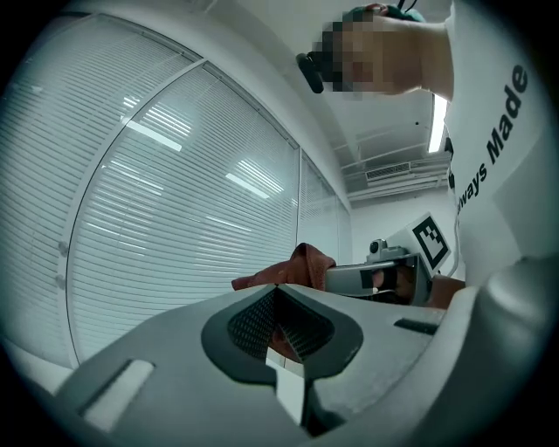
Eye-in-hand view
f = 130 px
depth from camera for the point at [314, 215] Looks like 127.3 centimeters.
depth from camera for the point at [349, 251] Looks like 245.1 centimeters.
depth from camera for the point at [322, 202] Looks like 152.5 centimeters.
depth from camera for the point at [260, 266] Looks like 69.1 centimeters.
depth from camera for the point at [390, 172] Looks like 210.2 centimeters.
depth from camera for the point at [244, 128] Looks like 71.7 centimeters.
